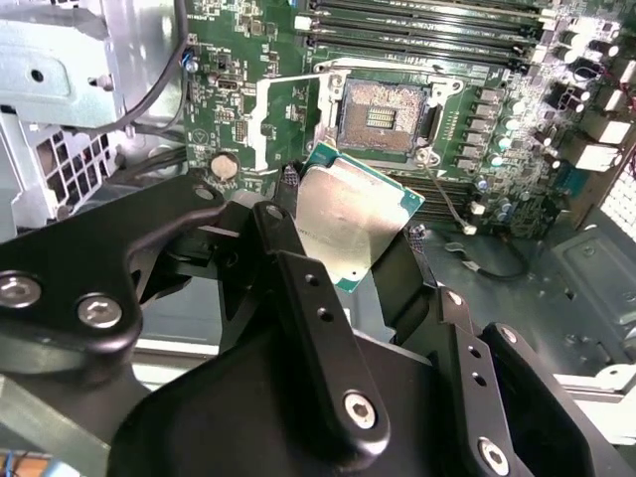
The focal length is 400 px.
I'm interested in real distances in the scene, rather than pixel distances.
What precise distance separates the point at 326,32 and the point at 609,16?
177mm

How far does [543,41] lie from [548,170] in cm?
10.4

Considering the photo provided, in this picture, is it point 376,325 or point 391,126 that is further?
point 391,126

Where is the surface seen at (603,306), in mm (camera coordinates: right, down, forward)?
(176, 43, 238)

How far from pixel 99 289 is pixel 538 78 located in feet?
0.971

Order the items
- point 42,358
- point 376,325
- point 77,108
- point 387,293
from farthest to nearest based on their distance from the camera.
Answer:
point 376,325
point 77,108
point 387,293
point 42,358

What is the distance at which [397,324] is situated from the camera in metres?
0.131

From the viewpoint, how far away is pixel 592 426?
0.088 metres

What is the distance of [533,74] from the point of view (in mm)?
249

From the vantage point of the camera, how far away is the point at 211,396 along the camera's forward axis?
0.063 metres

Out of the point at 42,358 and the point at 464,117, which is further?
the point at 464,117

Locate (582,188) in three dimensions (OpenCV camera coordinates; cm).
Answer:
(20.3, -3.6, 29.6)

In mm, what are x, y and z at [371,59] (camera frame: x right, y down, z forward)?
(36, -117, 260)

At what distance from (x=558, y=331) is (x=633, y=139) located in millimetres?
135

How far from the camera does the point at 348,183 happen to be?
0.472ft

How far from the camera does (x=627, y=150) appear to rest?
259 mm

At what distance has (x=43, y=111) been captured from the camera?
204 mm

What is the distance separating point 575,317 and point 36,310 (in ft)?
0.950

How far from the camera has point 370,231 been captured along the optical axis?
0.148 m

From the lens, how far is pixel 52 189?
24.2 centimetres

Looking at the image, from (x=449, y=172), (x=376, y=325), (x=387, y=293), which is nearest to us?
(x=387, y=293)

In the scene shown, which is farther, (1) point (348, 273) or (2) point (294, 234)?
(1) point (348, 273)

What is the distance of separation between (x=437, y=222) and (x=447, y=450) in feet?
0.911
